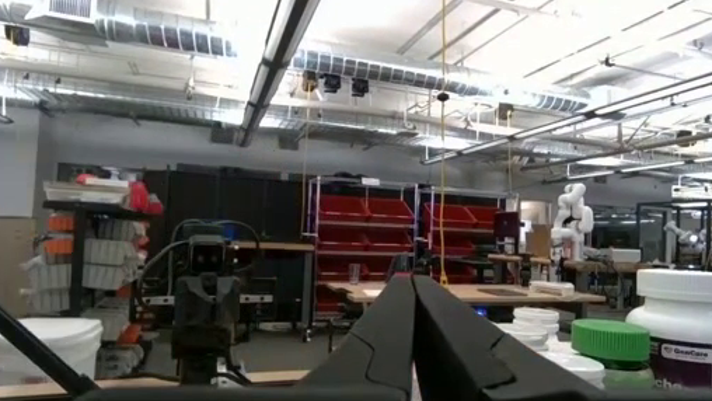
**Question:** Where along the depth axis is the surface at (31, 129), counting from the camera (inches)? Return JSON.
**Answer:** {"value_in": 191.3}

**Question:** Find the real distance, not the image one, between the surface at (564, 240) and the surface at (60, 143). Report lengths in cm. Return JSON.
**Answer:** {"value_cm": 505.7}

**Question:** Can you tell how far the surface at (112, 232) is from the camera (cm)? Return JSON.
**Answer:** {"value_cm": 255.2}

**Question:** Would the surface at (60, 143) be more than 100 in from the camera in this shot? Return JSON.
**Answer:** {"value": true}

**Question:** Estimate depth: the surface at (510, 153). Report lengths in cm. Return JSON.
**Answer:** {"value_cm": 533.6}

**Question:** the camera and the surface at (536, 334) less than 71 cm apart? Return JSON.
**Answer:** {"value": true}

